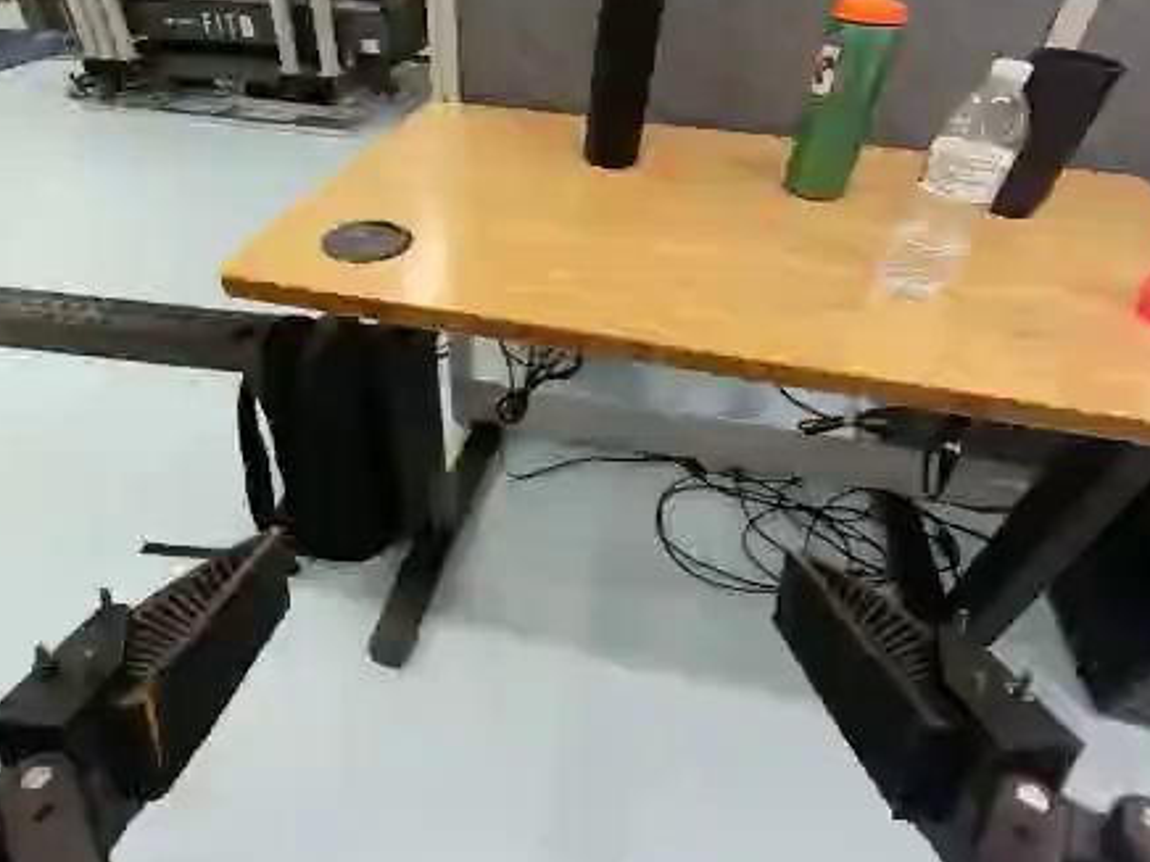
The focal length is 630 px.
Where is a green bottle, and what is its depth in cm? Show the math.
Pixel: (861, 38)
Opposite edges: (812, 78), (877, 100)
Span in pixels = √((877 - 812)² + (100 - 78)²) = 69 px
True span ≈ 7.4 cm
Depth = focal length · true span / span in pixels = 630 · 7.4 / 69 = 67.6 cm
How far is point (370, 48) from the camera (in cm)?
278.3
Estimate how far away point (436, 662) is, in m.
1.072
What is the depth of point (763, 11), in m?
0.883
